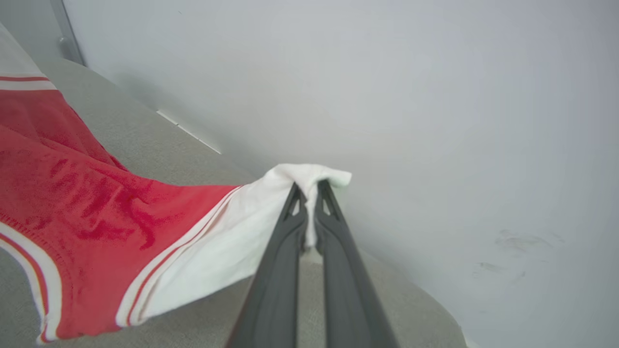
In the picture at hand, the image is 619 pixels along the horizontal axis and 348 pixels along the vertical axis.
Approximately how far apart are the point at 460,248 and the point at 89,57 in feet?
4.005

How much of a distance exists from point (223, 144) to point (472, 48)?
60.1 centimetres

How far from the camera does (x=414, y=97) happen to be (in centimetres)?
38.4

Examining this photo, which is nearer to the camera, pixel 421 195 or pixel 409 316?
pixel 409 316

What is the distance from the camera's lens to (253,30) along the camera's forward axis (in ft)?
1.449

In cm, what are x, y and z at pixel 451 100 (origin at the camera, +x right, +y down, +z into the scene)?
(22.4, -11.2, 36.2)

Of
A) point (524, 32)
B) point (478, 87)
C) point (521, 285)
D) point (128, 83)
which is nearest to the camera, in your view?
point (524, 32)

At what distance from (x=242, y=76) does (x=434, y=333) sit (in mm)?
611

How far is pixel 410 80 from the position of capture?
37.3 centimetres

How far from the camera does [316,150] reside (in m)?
0.539

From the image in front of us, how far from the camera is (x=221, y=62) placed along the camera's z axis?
0.517 m

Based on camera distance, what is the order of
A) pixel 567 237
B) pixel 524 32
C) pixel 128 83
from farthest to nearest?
pixel 128 83, pixel 567 237, pixel 524 32

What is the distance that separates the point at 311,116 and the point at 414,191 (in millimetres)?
265

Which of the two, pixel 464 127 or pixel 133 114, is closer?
pixel 464 127

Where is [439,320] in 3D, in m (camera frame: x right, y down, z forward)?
(0.231, 0.260, 0.402)

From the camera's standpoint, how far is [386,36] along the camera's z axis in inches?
13.85

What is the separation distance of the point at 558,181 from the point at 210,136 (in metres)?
0.767

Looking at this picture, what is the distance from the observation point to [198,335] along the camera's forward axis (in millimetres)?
272

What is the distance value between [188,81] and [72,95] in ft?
0.775

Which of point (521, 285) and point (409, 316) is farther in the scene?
point (521, 285)

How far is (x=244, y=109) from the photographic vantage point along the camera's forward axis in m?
0.566

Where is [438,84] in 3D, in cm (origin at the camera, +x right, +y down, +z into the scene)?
(20.1, -13.5, 35.8)

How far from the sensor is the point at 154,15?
1.727 feet
